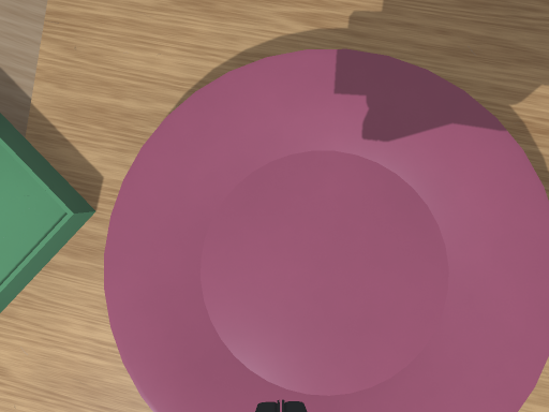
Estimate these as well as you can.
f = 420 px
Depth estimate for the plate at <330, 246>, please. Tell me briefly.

The depth of the plate at <330, 246> is 24.2 cm.

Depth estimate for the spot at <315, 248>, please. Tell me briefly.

The depth of the spot at <315, 248> is 24.3 cm.

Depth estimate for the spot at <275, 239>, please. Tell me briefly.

The depth of the spot at <275, 239> is 24.5 cm.

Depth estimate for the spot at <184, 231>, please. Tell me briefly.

The depth of the spot at <184, 231> is 24.6 cm.

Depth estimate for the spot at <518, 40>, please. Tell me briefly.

The depth of the spot at <518, 40> is 23.2 cm.

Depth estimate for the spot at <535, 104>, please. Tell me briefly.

The depth of the spot at <535, 104> is 23.2 cm.

